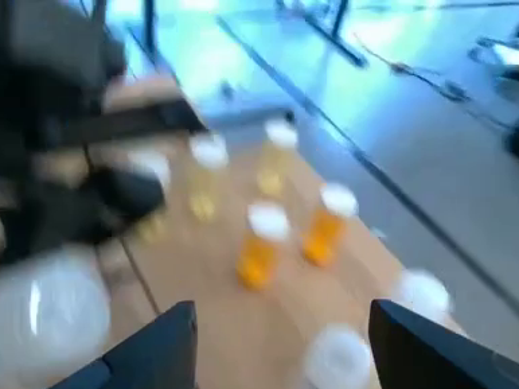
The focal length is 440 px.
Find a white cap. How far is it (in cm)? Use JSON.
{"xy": [265, 214], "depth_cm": 28.0}
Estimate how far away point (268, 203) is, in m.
0.388
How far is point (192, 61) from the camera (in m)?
2.643
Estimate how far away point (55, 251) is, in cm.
17.5
